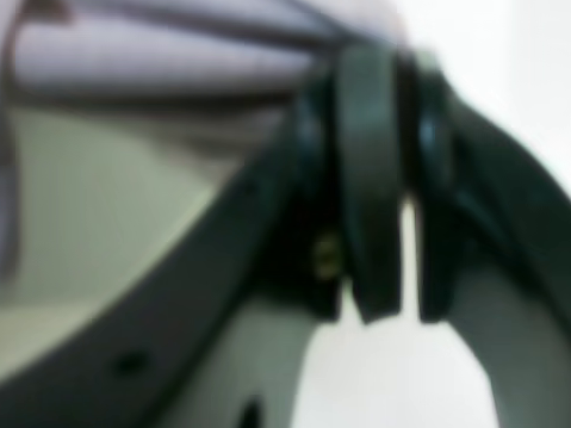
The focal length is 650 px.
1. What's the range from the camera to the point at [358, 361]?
Maybe 27.0 cm.
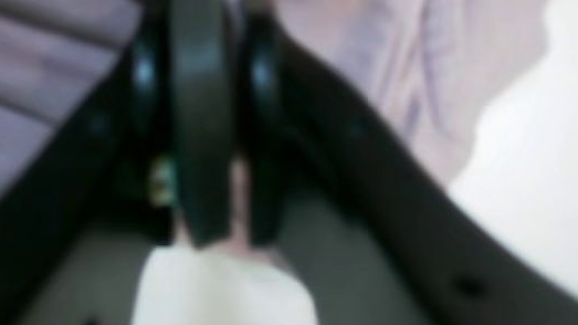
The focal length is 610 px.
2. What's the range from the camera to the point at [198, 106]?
Maybe 8.8 cm.
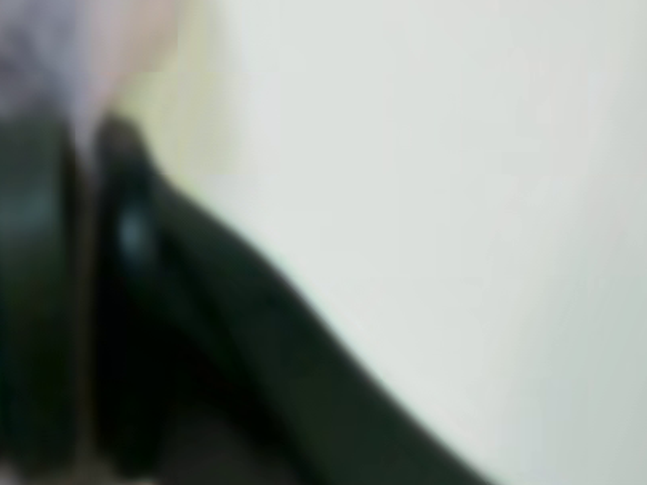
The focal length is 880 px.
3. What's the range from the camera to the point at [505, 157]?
Maybe 17.0 cm.
